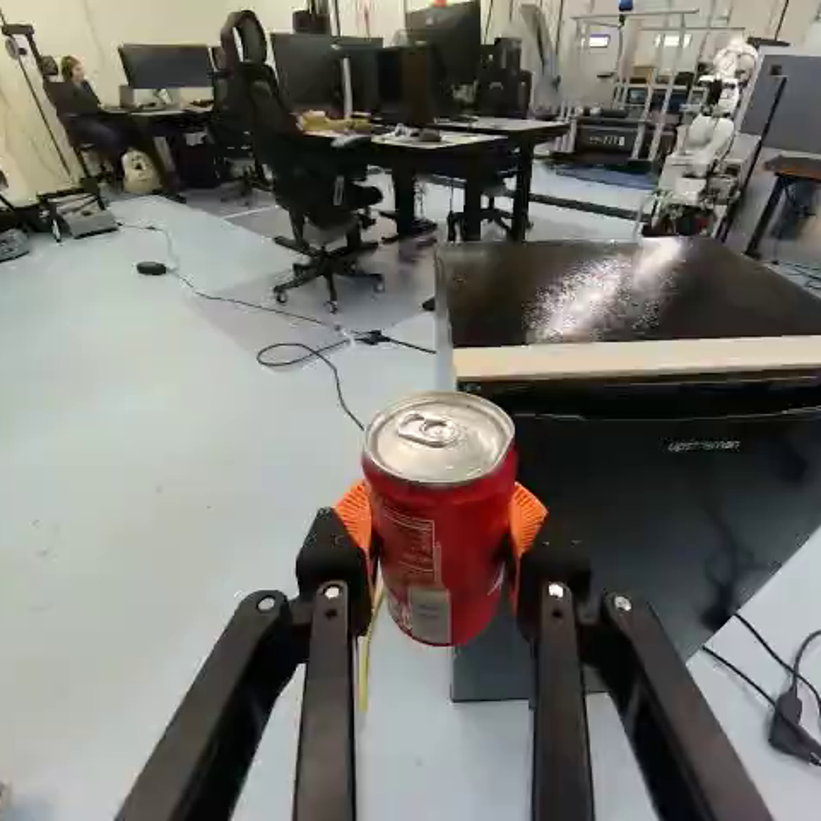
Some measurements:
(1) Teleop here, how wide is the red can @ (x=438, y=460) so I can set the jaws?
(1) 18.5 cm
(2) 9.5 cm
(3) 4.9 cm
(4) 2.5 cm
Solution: 3
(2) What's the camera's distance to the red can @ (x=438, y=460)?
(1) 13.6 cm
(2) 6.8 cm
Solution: 1
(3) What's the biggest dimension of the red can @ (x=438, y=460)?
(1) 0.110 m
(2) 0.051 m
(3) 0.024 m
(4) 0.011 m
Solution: 1
